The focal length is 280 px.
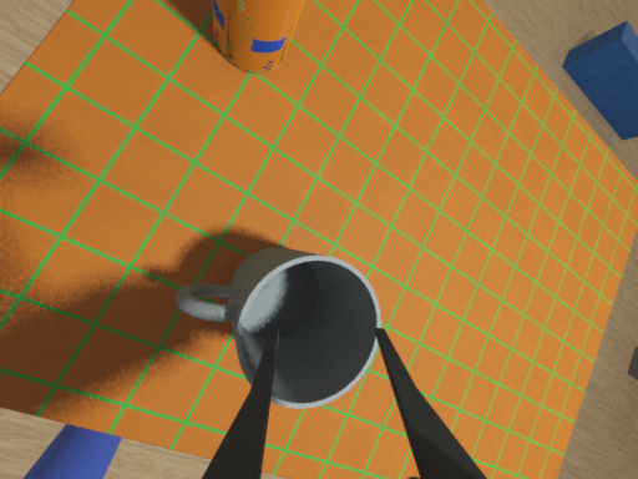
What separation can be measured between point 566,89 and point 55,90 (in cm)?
242.3

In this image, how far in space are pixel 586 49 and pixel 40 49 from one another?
7.954 ft

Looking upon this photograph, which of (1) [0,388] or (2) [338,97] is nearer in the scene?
(1) [0,388]

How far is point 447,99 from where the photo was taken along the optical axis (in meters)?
0.34

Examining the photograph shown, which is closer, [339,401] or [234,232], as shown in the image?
[234,232]

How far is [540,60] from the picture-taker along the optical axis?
1.62 m

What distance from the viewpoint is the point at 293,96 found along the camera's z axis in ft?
0.90

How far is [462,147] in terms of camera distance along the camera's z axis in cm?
35.2

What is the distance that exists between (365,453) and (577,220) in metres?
0.46

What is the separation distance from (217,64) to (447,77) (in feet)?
0.88

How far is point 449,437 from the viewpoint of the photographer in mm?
103

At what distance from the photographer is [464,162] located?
35.3cm

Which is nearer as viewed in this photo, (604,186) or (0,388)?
(0,388)

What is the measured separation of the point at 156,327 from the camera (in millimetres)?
237

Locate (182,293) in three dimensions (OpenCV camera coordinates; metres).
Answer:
(-0.087, 0.034, 0.176)

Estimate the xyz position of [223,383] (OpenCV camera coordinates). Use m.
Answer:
(-0.088, 0.133, 0.257)

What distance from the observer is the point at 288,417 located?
27.9cm
